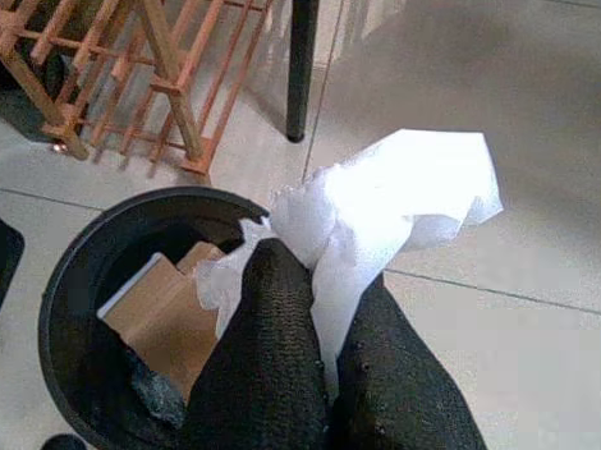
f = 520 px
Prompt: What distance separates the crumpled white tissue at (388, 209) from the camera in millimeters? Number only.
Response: 76

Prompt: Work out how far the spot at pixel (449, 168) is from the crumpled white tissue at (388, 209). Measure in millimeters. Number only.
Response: 12

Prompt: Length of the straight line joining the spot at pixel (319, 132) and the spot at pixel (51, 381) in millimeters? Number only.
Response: 508

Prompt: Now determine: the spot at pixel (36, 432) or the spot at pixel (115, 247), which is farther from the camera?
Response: spot at pixel (36, 432)

